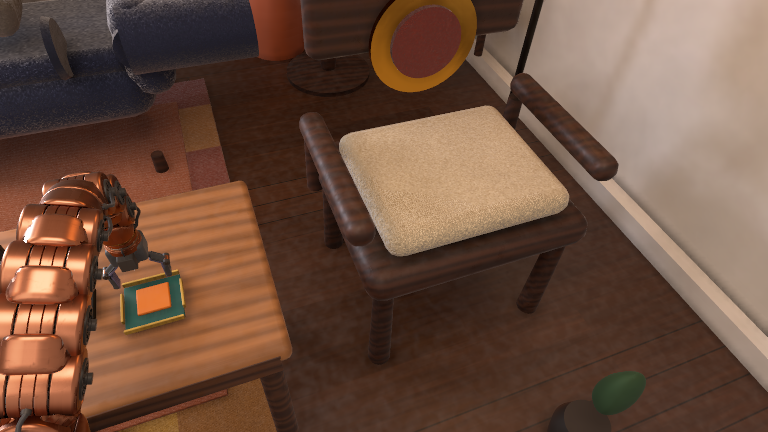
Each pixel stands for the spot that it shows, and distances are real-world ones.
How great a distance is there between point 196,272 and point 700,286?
206.7 cm

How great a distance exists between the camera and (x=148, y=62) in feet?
6.976

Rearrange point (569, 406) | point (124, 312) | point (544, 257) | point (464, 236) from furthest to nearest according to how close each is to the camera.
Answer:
point (544, 257) → point (569, 406) → point (464, 236) → point (124, 312)

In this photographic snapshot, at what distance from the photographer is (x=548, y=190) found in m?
1.655

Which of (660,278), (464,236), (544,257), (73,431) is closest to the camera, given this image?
(73,431)

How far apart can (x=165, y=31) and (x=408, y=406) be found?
1.820 metres

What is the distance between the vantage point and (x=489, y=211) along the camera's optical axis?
5.198ft

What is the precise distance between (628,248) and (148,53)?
94.10 inches

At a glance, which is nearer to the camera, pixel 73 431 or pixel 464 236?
pixel 73 431

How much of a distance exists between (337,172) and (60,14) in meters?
1.857

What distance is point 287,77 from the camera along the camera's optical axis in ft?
10.820

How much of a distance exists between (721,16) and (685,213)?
0.836 m

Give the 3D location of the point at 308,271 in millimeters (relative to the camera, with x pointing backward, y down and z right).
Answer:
(-2252, 254, -345)

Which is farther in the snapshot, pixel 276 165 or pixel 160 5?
pixel 276 165

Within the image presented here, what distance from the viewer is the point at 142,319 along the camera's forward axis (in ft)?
3.736

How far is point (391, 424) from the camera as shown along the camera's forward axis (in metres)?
1.809

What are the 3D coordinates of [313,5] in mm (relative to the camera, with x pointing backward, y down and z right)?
(-1500, -641, -215)

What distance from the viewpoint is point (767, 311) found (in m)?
1.984

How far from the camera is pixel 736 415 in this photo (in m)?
1.889

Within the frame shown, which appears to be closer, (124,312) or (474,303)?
(124,312)

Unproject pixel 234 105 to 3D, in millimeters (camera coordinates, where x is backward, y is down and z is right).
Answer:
(-3071, -689, -933)

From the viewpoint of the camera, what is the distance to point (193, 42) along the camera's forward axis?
6.990ft

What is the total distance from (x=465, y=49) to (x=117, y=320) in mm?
1408
